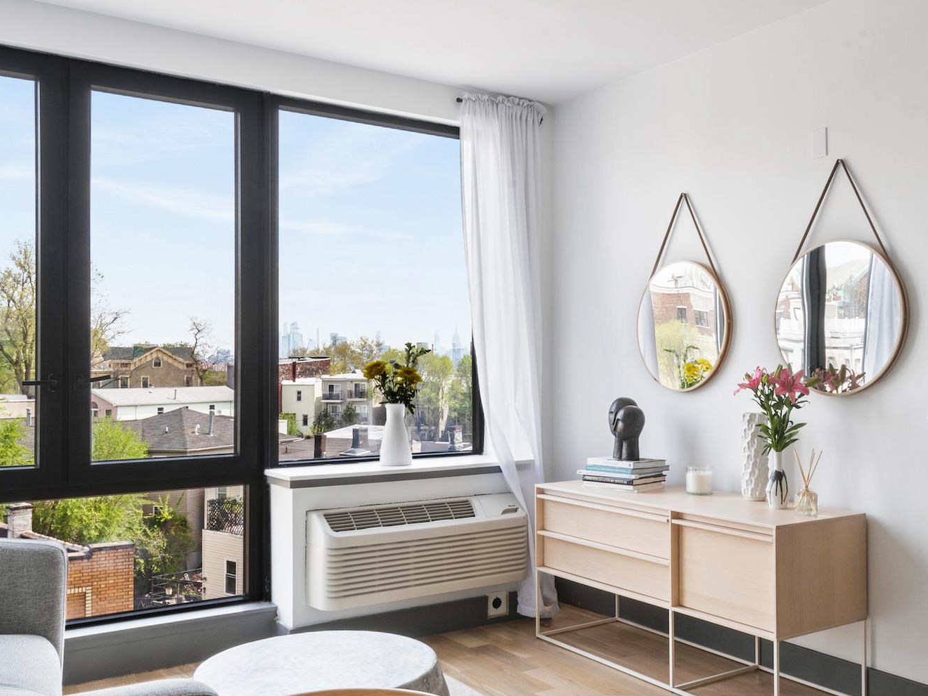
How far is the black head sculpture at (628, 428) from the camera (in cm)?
425.8
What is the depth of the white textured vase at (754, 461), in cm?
381.1
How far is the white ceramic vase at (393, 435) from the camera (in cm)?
449.6
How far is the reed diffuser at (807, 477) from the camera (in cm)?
364.9
